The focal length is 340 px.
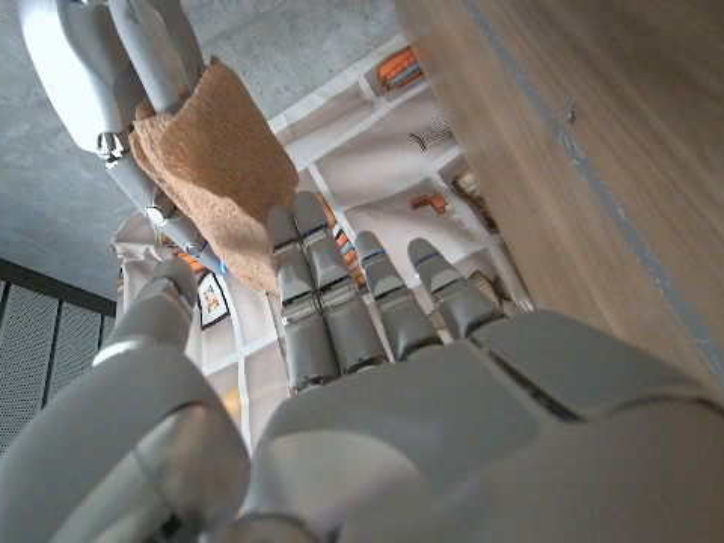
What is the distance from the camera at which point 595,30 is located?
25.7cm

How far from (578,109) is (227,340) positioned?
0.61 meters

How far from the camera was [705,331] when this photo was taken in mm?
249

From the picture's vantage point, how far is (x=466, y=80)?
0.52m

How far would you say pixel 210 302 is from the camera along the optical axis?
0.69 meters

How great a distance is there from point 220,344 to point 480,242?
516 millimetres

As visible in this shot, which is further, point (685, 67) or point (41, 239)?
point (41, 239)

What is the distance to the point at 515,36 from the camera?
14.12 inches

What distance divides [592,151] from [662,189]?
70mm

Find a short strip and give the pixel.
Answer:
(211, 163)

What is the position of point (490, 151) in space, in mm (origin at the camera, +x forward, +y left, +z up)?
(518, -180, 158)

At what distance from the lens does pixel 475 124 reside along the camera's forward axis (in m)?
0.54

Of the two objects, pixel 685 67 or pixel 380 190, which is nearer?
pixel 685 67

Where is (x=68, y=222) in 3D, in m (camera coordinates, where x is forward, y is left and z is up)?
(1.031, 1.014, 0.157)

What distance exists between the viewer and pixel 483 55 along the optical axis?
0.44m

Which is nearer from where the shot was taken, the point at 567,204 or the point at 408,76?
the point at 567,204

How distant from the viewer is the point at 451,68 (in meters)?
0.56

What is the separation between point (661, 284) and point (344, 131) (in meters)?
0.64
